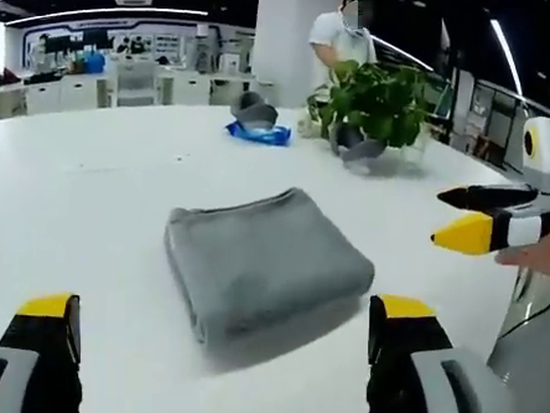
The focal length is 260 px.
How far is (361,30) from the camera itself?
134.6 cm

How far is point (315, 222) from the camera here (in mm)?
302

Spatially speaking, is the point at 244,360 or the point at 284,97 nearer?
the point at 244,360

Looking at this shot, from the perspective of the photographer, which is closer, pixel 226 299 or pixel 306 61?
pixel 226 299

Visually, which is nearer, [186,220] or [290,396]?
[290,396]

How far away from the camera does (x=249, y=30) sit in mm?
5399

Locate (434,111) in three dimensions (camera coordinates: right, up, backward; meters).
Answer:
(1.172, 0.631, -1.544)

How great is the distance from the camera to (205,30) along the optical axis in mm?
5041

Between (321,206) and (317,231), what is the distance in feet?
0.495

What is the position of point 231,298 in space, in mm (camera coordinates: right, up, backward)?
(-31, -69, -187)

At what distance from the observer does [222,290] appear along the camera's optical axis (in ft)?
0.628

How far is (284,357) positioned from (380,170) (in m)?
0.589

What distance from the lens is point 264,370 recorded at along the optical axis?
18.0cm

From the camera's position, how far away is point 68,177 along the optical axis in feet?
1.155

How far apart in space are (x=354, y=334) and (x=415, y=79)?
0.687 meters

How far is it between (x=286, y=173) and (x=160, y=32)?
624.4 cm

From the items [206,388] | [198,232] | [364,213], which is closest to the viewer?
[206,388]

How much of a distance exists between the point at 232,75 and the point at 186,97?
3.207ft

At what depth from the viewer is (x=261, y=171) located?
51.7 centimetres

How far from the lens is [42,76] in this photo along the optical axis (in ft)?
5.270

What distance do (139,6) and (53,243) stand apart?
6.520 meters

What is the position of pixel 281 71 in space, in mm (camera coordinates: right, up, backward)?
(128, 1684, -3005)

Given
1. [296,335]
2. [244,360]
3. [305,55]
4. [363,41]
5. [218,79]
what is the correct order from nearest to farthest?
[244,360], [296,335], [363,41], [218,79], [305,55]
